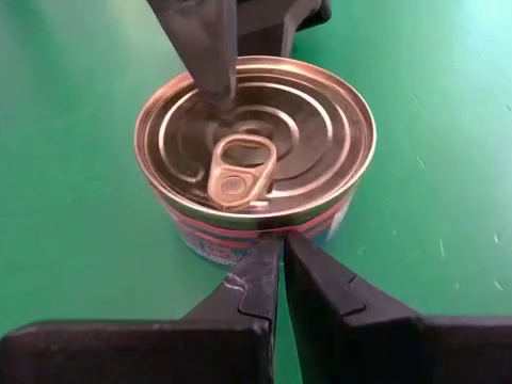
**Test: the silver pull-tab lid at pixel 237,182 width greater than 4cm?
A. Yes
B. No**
B. No

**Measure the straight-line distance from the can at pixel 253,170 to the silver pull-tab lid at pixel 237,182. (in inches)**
0.3in.

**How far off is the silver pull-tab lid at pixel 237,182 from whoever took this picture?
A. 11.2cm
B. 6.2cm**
A. 11.2cm

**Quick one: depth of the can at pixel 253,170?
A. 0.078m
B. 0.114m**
B. 0.114m

